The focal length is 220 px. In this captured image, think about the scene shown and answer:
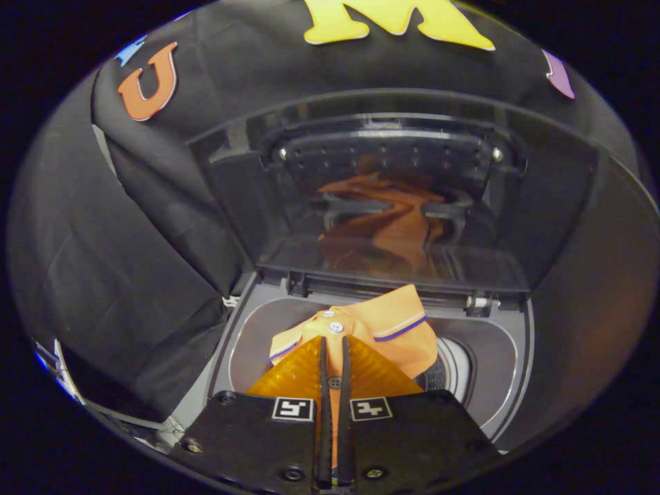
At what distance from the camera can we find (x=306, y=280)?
0.804ft

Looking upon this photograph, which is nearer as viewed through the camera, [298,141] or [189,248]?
[298,141]

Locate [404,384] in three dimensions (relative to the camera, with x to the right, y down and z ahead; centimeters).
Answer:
(3.4, 7.3, 7.9)

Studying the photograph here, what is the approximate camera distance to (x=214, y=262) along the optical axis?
91.9 centimetres

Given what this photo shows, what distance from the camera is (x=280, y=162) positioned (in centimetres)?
15.5

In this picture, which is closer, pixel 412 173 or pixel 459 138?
pixel 459 138

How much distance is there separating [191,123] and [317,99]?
0.494 metres

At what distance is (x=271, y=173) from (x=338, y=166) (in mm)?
57

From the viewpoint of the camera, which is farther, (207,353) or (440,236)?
(207,353)

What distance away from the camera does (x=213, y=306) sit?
1121mm

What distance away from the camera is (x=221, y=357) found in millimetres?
204

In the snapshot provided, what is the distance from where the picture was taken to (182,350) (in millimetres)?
926

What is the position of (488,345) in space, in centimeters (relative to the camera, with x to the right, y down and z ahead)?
(18.4, 13.1, 18.2)

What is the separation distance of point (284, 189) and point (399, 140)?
101 millimetres

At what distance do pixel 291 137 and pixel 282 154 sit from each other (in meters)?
0.017

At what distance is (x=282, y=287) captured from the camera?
253 mm

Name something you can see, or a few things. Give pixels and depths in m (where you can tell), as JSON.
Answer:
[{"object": "polo shirt", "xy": [377, 327]}, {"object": "washing machine", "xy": [249, 344], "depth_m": 0.226}, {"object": "lid", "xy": [392, 199], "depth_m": 0.154}, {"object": "drum", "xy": [452, 370], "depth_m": 0.206}]

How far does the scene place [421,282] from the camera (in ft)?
0.681
